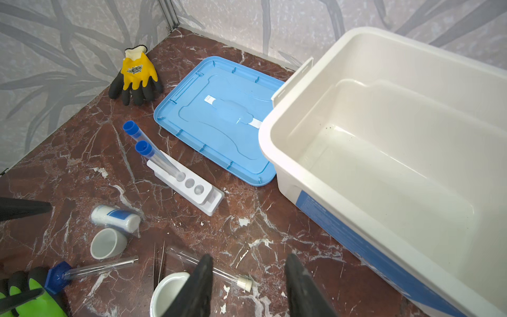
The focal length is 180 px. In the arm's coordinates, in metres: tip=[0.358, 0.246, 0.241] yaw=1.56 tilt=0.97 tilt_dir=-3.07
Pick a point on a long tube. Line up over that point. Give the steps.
Long tube: at (97, 269)
Where the gripper would land: (262, 263)
Offset right in the image ~ -0.291 m
Offset up in the image ~ -0.006 m
Image right, in the arm's axes = (cos(yaw), sin(yaw)) = (cos(1.56), sin(1.56)) = (0.011, 1.000)
Image up, in the arm's axes = (-sin(yaw), cos(yaw)) = (-1.000, 0.011)
Move = offset right * image right + offset up * image up = -0.291 * (0.011, 1.000) + (-0.006) * (-1.000, 0.011) = (0.003, -0.291) m
Goal = tip + move = (0.358, 0.246) + (0.003, -0.291) = (0.361, -0.045) m
Length of the move = sqrt(0.003**2 + (-0.291)**2) = 0.291 m
Already lined up (within 0.02 m)? 0.291 >= 0.02, so no
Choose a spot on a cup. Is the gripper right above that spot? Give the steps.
Cup: at (108, 246)
Where the gripper would land: (262, 263)
Offset right in the image ~ -0.261 m
Offset up in the image ~ 0.027 m
Image right, in the arm's axes = (cos(yaw), sin(yaw)) = (cos(1.56), sin(1.56)) = (0.011, 1.000)
Image up, in the arm's axes = (-sin(yaw), cos(yaw)) = (-1.000, 0.011)
Move = offset right * image right + offset up * image up = -0.261 * (0.011, 1.000) + 0.027 * (-1.000, 0.011) = (-0.030, -0.261) m
Goal = tip + move = (0.358, 0.246) + (-0.030, -0.261) = (0.328, -0.015) m
Length of the move = sqrt((-0.030)**2 + (-0.261)**2) = 0.263 m
Lined up (within 0.02 m)? 0.263 >= 0.02, so no
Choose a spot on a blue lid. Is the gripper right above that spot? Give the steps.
Blue lid: at (212, 111)
Where the gripper would land: (262, 263)
Offset right in the image ~ -0.107 m
Offset up in the image ~ 0.305 m
Image right, in the arm's axes = (cos(yaw), sin(yaw)) = (cos(1.56), sin(1.56)) = (0.011, 1.000)
Image up, in the arm's axes = (-sin(yaw), cos(yaw)) = (-1.000, 0.011)
Move = offset right * image right + offset up * image up = -0.107 * (0.011, 1.000) + 0.305 * (-1.000, 0.011) = (-0.306, -0.104) m
Goal = tip + move = (0.358, 0.246) + (-0.306, -0.104) = (0.052, 0.142) m
Length of the move = sqrt((-0.306)**2 + (-0.104)**2) = 0.323 m
Lined up (within 0.02 m)? 0.323 >= 0.02, so no
